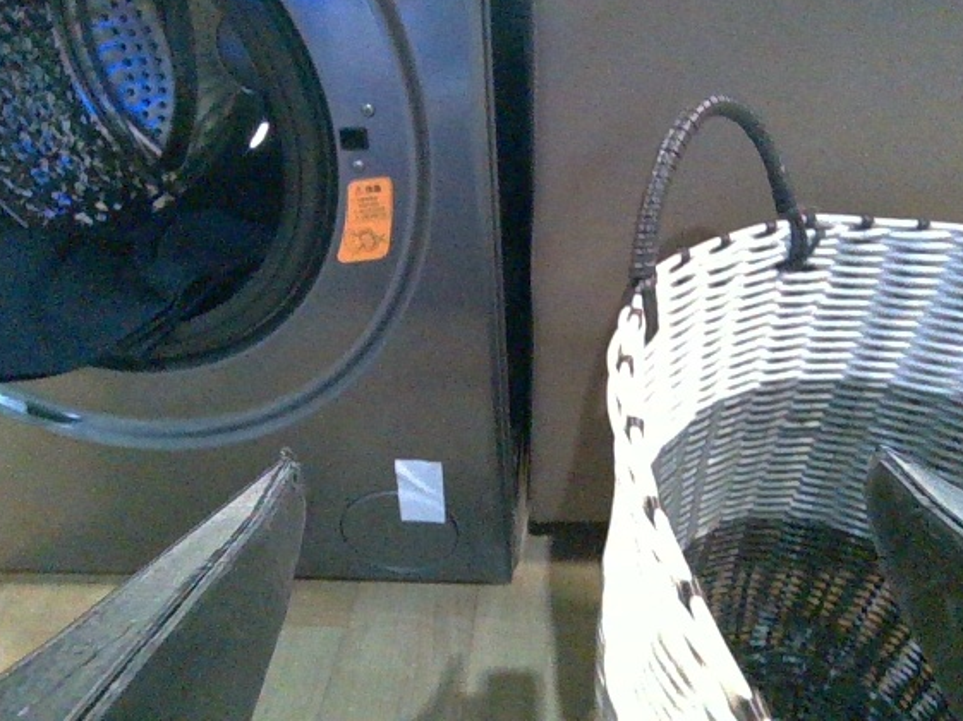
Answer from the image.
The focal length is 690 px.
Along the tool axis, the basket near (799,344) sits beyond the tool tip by 0.286 metres.
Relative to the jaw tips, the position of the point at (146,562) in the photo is lower.
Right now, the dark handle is 0.269 metres from the gripper tips.
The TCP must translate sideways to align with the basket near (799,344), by 0.171 metres to the right.
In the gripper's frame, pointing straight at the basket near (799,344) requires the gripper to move down.
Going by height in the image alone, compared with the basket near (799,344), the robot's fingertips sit lower.
